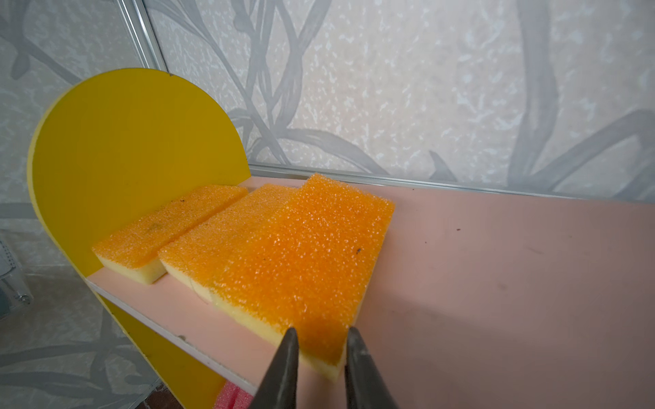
Operator: Euclidean distance to the gripper's fingertips: which is larger, that of the orange sponge seen at (194, 257) or that of the orange-topped foam sponge seen at (126, 252)? Name the object. Return JSON.
Robot: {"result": "orange-topped foam sponge"}
Operator: Is the pink board seen at (508, 310) to the right or left of the gripper in the image? Return JSON.
Robot: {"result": "right"}
Operator: Would a 1.5 inches advance along the gripper axis move the fingertips beyond the level of the pink board seen at (508, 310)? Return JSON.
Robot: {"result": true}
